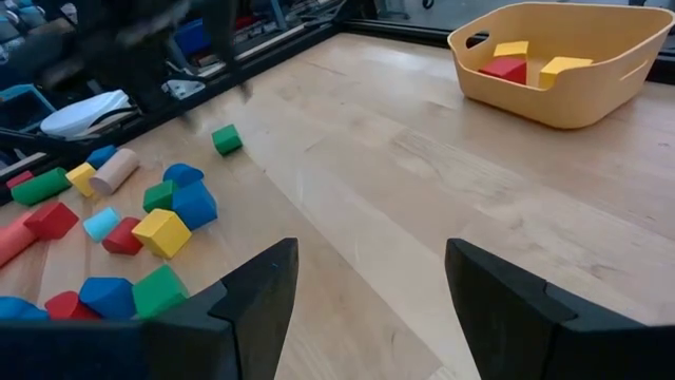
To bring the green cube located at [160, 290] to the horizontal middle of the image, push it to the right.
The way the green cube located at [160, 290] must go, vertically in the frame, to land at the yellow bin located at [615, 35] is up.
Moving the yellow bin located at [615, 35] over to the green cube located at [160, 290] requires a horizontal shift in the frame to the left.
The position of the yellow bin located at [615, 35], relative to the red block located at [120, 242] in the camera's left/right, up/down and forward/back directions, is 43.2 centimetres to the right, 17.8 centimetres up and 2.6 centimetres back.
